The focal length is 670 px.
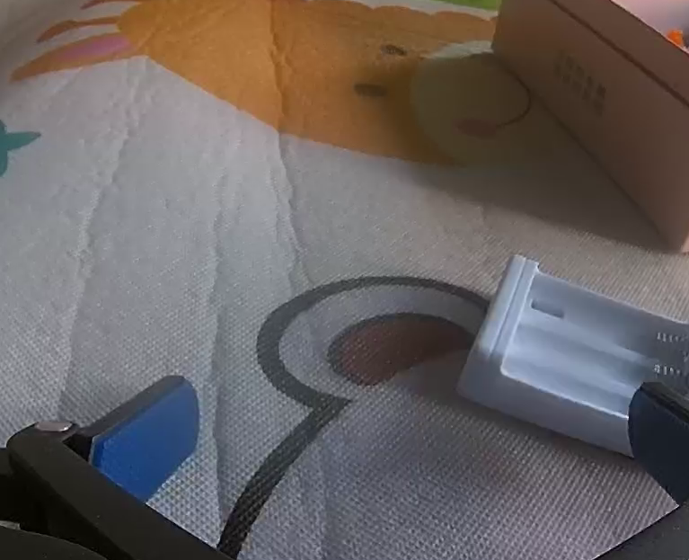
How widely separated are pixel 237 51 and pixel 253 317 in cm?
17.8

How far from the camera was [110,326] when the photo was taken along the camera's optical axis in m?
0.171

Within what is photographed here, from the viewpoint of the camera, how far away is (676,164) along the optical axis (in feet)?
0.745

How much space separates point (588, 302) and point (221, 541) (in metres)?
0.121

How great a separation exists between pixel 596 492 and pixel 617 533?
0.042 feet

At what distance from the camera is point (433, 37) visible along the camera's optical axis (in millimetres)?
375

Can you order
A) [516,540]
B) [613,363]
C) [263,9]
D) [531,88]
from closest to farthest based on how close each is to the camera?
[516,540] → [613,363] → [531,88] → [263,9]

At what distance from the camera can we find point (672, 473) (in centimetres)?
11.1

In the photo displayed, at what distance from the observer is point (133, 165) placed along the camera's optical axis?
0.225 m

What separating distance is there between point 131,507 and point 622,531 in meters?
0.117

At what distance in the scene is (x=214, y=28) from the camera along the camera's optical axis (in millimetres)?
326

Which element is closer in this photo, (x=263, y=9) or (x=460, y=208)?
(x=460, y=208)

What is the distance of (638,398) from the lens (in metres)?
0.124

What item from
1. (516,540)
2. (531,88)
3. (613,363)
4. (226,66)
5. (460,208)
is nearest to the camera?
(516,540)

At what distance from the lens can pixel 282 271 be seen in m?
0.202

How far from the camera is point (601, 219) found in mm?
246

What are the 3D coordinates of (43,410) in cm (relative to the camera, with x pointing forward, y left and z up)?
(14.6, 7.2, -3.2)

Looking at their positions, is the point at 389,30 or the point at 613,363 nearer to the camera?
the point at 613,363

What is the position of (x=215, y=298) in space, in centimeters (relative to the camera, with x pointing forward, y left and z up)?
(18.8, 3.7, -0.6)

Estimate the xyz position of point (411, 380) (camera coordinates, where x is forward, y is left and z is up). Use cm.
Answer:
(17.6, -1.8, -2.7)

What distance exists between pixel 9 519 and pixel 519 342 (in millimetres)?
129

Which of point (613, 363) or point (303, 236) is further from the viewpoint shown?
point (303, 236)

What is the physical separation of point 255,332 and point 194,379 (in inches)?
0.97
